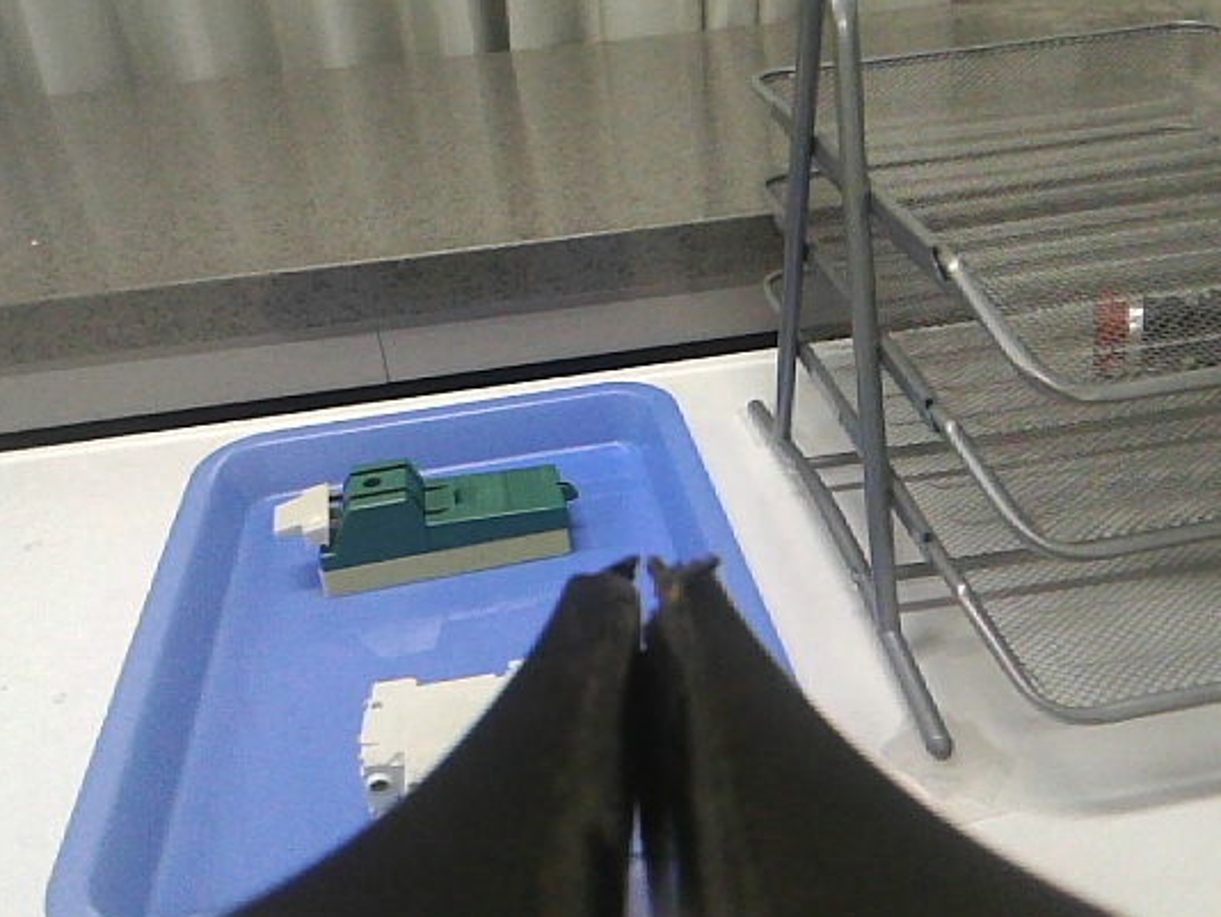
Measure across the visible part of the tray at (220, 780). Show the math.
True span ≈ 29.5 cm
Edge pixels: (97, 746), (701, 462)
Apparent span = sqrt((701 - 97)^2 + (746 - 462)^2) = 667 px
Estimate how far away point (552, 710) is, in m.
0.088
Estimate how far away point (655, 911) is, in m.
0.095
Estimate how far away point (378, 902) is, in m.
0.063
